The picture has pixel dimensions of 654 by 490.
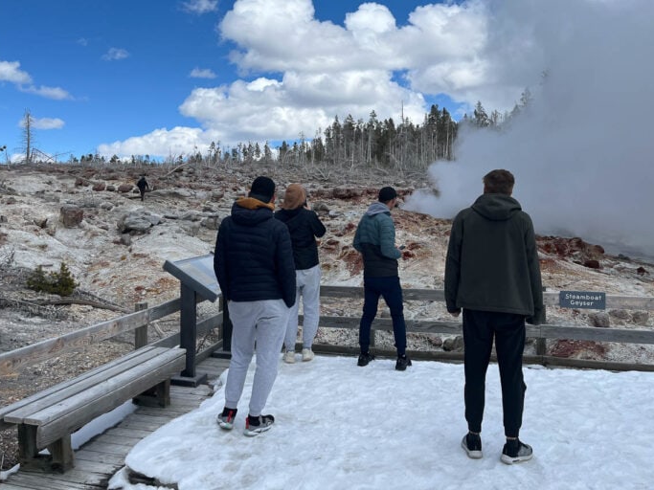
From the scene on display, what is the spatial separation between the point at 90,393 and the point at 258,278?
1.43 metres

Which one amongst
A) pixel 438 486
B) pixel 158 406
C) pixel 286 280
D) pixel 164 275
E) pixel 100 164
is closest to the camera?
pixel 438 486

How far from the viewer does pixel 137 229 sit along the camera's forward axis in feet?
60.5

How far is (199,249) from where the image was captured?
677 inches

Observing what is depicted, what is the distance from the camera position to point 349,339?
10342 mm

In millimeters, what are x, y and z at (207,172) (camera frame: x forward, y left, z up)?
(33045, 7238, 4371)

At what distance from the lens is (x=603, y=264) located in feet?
47.7

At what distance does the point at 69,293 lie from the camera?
37.8 feet

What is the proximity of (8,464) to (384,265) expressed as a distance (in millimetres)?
3915

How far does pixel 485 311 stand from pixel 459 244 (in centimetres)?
49

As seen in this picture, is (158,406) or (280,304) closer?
(280,304)

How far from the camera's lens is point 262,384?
13.7ft

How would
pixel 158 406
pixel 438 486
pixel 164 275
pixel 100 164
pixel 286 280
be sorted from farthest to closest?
pixel 100 164 > pixel 164 275 > pixel 158 406 > pixel 286 280 > pixel 438 486

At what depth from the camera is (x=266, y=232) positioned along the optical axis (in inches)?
158

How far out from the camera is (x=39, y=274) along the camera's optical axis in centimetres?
1154

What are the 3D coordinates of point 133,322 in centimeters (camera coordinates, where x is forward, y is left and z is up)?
(489, 174, -69)

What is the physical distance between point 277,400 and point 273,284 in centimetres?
142

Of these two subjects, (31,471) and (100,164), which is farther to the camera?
(100,164)

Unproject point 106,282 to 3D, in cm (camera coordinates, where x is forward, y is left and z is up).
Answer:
(1419, 574, -99)

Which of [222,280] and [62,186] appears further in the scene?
[62,186]

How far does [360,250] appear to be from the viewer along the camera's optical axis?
5.87 meters

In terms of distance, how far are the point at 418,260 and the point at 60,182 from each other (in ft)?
63.6

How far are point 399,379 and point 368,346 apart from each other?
0.62m
